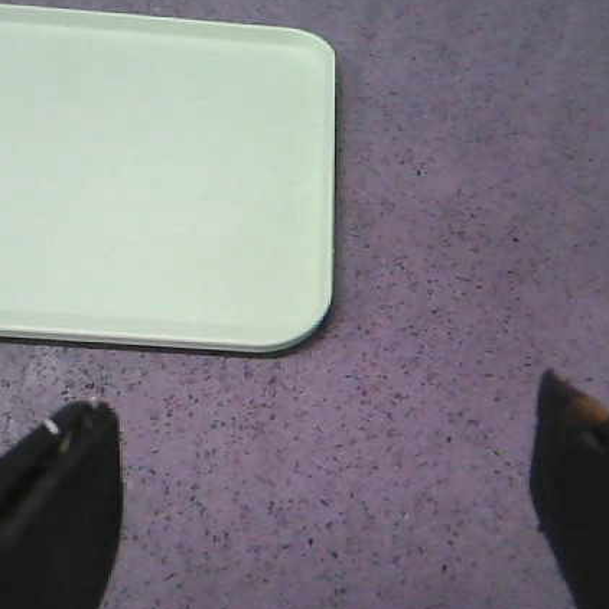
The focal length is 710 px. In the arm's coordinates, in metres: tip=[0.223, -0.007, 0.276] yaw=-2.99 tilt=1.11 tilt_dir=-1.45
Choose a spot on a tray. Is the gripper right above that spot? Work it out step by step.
Tray: pixel (72, 175)
Where the gripper would land: below the image
Gap right in the image ≈ -0.127 m
Gap up in the image ≈ 0.243 m
Image right, in the arm's axes = (cos(yaw), sin(yaw)) = (cos(-2.99), sin(-2.99)) = (-0.989, -0.151)
Image up, in the arm's axes = (-sin(yaw), cos(yaw)) = (0.151, -0.989)
Move = gap right · image right + gap up · image up = -0.127 · (-0.989, -0.151) + 0.243 · (0.151, -0.989) = (0.162, -0.221) m
New position = tip + move = (0.223, -0.007) + (0.162, -0.221) = (0.385, -0.228) m
Length of the move = √(0.162² + (-0.221)²) = 0.274 m
Lined up (within 0.02 m)? 0.274 ≥ 0.02, so no
